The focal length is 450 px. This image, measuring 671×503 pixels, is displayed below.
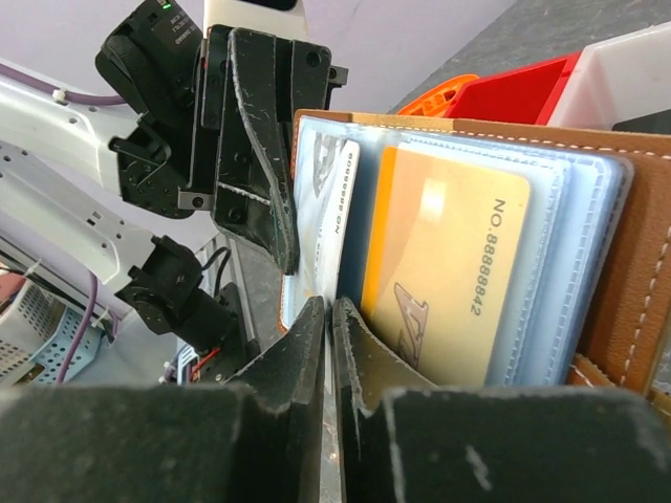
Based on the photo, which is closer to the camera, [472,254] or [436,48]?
[472,254]

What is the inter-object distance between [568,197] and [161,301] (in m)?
0.48

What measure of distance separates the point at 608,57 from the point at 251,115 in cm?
32.0

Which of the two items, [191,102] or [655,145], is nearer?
[655,145]

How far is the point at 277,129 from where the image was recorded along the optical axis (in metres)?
0.21

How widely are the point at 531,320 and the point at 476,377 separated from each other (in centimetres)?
1.9

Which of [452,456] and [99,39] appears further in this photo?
[99,39]

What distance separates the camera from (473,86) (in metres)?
0.46

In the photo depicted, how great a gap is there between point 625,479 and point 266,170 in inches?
7.20

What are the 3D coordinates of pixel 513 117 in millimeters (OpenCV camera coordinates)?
(179, -135, 456)

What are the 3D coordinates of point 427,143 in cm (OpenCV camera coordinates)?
(2.2, -2.6, 10.8)

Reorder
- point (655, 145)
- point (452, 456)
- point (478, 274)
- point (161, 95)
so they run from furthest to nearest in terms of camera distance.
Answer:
point (161, 95)
point (478, 274)
point (655, 145)
point (452, 456)

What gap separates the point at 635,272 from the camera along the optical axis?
0.07m

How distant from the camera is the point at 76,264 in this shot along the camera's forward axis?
0.79 meters

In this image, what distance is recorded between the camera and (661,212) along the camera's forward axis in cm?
7.0

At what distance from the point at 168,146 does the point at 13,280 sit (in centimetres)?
70.3

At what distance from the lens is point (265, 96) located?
216 mm

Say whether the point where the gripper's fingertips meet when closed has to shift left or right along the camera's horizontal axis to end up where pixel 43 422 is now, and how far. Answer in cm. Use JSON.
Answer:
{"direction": "left", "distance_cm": 1.9}

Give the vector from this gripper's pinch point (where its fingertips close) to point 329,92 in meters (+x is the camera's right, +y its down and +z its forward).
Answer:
(-0.001, -0.104, 0.099)

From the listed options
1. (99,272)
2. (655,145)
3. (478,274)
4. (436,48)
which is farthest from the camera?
(436,48)

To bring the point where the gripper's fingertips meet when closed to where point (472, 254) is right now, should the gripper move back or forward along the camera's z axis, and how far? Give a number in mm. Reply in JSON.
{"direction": "back", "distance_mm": 55}

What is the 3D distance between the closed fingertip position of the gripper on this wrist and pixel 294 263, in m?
0.04

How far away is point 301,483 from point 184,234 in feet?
2.71

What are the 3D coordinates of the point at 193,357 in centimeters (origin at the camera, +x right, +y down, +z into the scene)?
(-18.4, 13.8, 58.3)

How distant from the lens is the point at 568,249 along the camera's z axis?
0.08 metres

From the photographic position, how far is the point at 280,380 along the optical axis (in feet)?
0.26

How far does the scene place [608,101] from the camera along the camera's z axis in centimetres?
39.0
